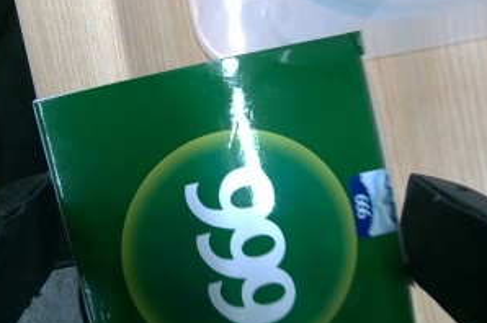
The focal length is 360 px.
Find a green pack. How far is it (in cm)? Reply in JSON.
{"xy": [216, 165], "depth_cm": 8.0}
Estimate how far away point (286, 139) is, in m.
0.080
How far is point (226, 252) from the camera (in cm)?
8.0
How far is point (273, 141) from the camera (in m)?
0.080
